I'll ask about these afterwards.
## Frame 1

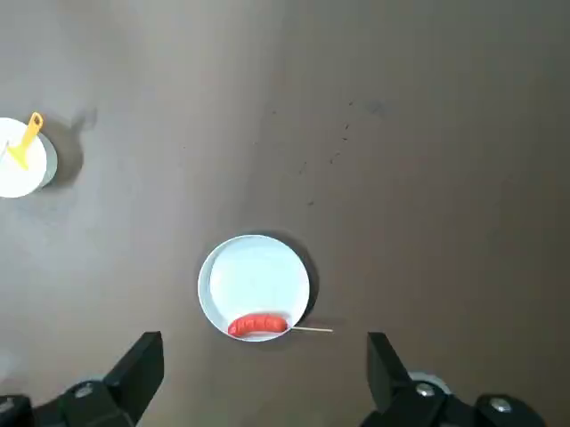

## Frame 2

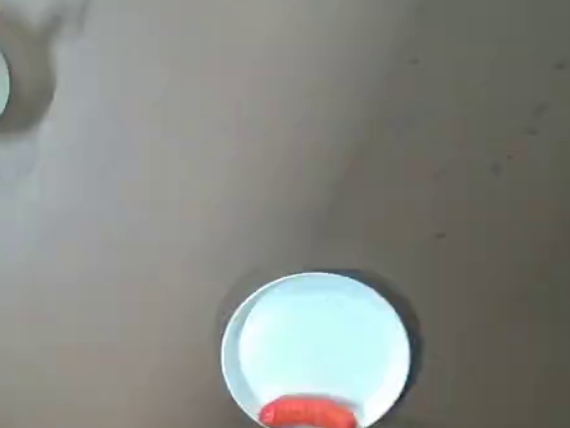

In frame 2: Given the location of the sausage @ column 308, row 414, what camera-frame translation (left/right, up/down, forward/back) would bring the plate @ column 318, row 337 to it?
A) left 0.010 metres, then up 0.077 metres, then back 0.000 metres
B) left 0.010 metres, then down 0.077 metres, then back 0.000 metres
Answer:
B
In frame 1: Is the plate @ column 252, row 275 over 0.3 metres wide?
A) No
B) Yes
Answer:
A
